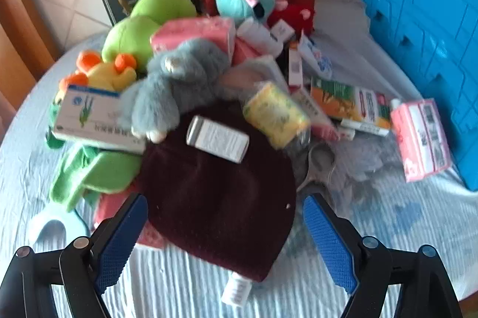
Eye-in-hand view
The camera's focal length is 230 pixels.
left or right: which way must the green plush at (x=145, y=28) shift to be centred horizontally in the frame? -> Right
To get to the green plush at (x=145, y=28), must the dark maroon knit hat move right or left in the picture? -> Left
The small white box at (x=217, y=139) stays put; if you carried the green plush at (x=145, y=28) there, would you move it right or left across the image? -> Right
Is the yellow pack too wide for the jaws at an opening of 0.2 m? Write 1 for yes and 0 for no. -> 0
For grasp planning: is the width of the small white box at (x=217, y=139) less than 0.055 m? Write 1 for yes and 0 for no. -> 1
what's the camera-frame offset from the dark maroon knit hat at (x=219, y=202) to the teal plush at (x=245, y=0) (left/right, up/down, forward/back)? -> Right by 0.038 m / up by 0.294 m / forward by 0.093 m
